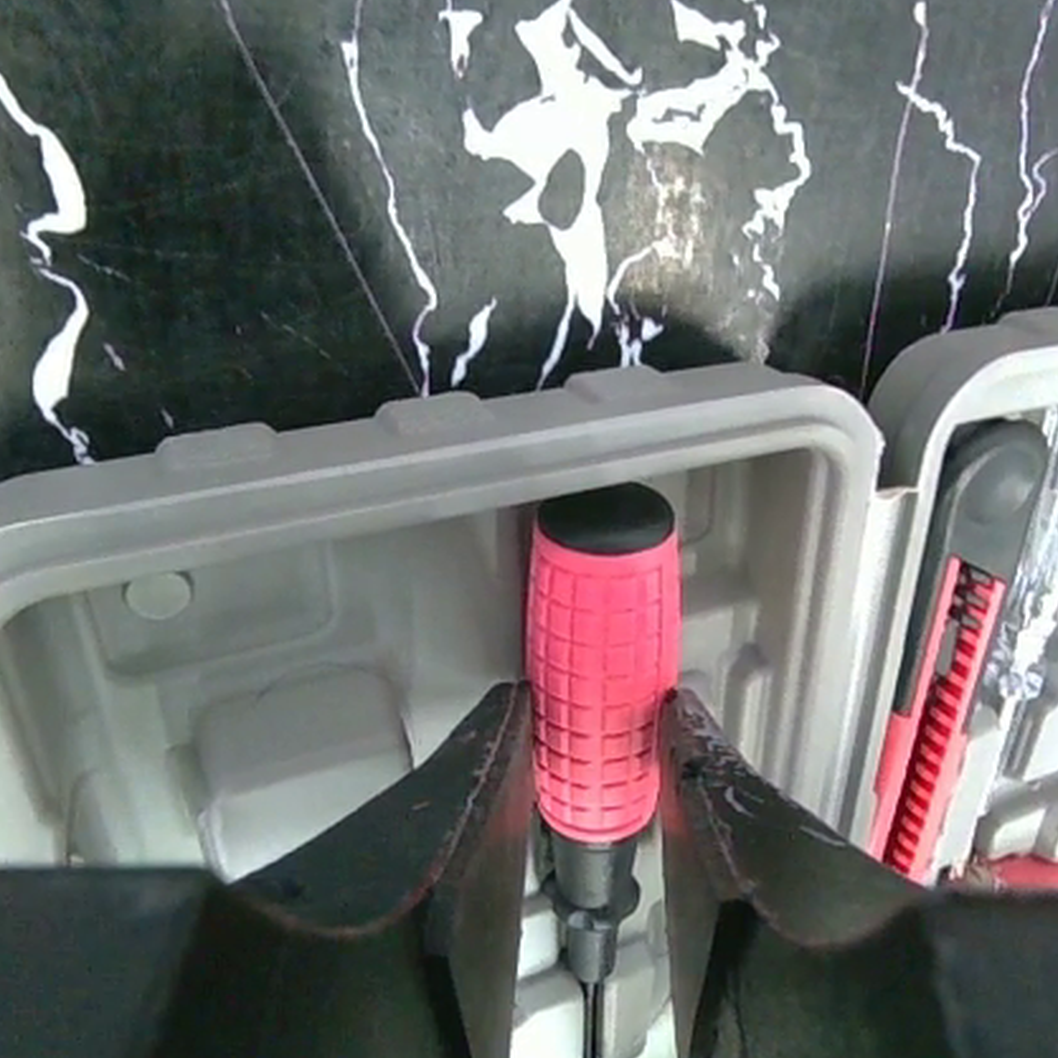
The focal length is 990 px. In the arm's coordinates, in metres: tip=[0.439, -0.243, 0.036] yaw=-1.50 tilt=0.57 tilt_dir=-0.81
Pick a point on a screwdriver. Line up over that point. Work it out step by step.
Screwdriver: at (605, 567)
Going straight down, the gripper lands at: (592, 705)
Error right in the picture ~ -0.001 m
Error up in the picture ~ 0.027 m
Picture right, in the arm's axes = (cos(yaw), sin(yaw)) = (cos(-1.50), sin(-1.50)) = (0.071, -0.997)
Picture up, in the arm's axes = (-sin(yaw), cos(yaw)) = (0.997, 0.071)
Move = error right * picture right + error up * picture up = -0.001 * (0.071, -0.997) + 0.027 * (0.997, 0.071) = (0.027, 0.003) m
Goal = tip + move = (0.439, -0.243) + (0.027, 0.003) = (0.466, -0.240) m
Distance to move = sqrt(0.027**2 + 0.003**2) = 0.027 m
Lined up before the move (within 0.02 m)? 0.027 >= 0.02, so no
